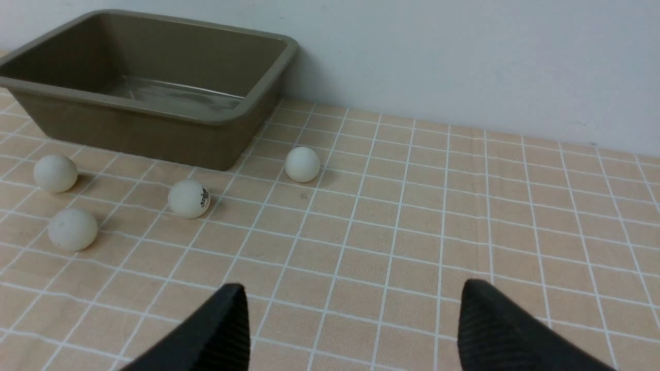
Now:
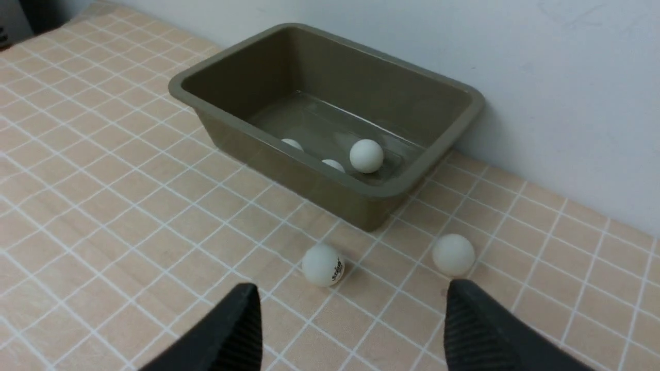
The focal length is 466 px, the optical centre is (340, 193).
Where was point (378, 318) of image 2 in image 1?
[252, 228]
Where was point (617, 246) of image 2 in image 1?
[425, 135]
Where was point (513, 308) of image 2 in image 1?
[359, 193]
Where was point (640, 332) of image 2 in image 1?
[453, 184]
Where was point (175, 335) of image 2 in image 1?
[55, 294]
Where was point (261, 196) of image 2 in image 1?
[110, 166]
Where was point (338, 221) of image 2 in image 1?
[194, 169]
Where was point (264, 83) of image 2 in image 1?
[84, 71]
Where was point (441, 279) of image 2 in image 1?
[297, 188]
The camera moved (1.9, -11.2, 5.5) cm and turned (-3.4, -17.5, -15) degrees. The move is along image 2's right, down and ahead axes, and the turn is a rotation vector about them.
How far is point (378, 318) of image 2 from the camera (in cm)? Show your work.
Match in image 1: (252, 228)
Lens distortion: small
Corrected for the turn = (252, 228) rotated by (3.4, 17.5, 15) degrees = (392, 195)
Disparity in y = 195 - 318 = -123 px
Pixels from centre = 195 - 193 = 2 px
Depth = (focal length × move down - pixels from centre × move ahead) / disparity = (466 × (-11.2) - 2 × 5.5) / (-123) = (-5219.2 - 11) / (-123) = -5230.2 / (-123) = 42.5 cm
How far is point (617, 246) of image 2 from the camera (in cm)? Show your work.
Match in image 1: (425, 135)
Lens distortion: small
Corrected for the turn = (425, 135) rotated by (3.4, 17.5, 15) degrees = (604, 146)
Disparity in y = 146 - 246 = -100 px
Pixels from centre = 146 - 193 = -47 px
Depth = (focal length × move down - pixels from centre × move ahead) / disparity = (466 × (-11.2) - (-47) × 5.5) / (-100) = (-5219.2 - (-258.5)) / (-100) = -4960.7 / (-100) = 49.6 cm
